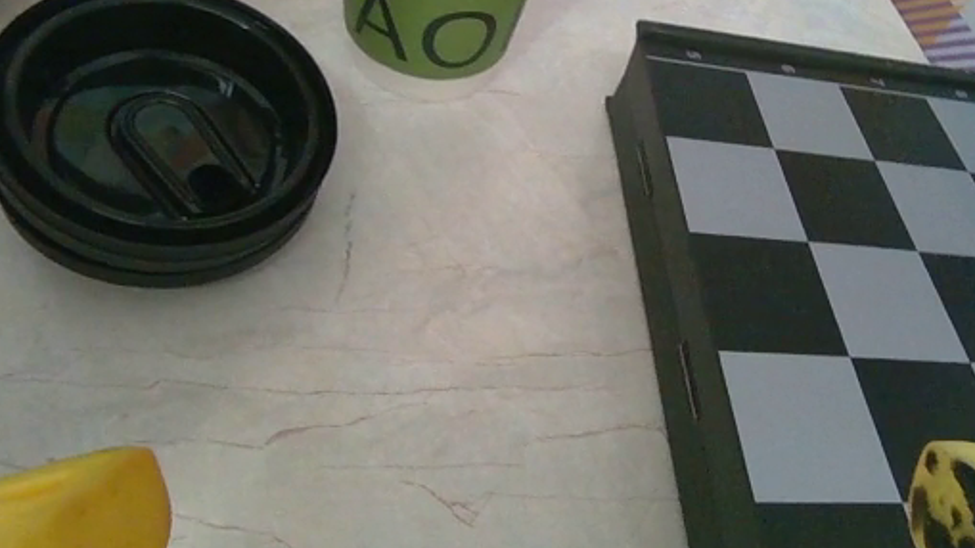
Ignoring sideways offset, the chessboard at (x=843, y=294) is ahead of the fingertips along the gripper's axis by 12 cm.
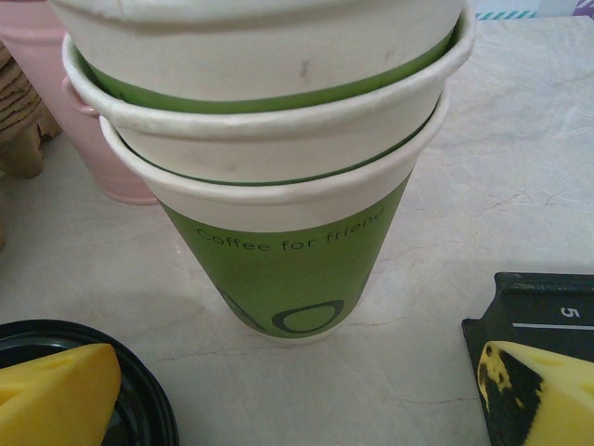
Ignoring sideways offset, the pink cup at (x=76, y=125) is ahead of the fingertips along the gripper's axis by 12 cm.
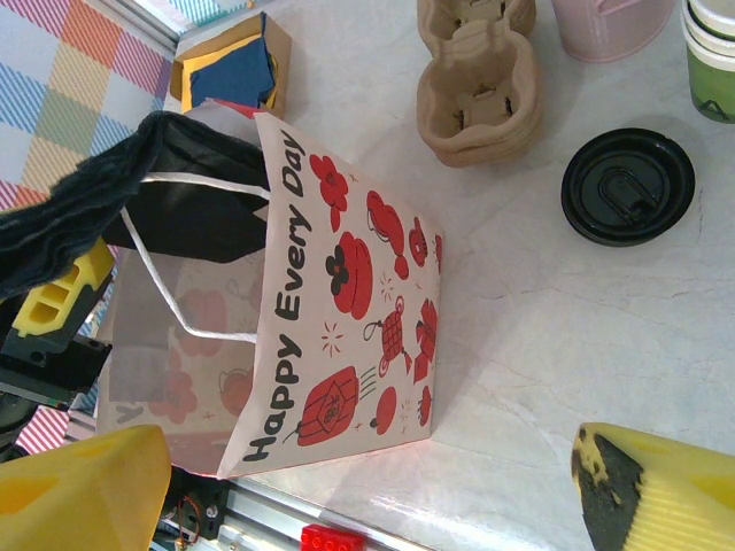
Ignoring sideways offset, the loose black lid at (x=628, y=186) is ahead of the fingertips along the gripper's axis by 29 cm.
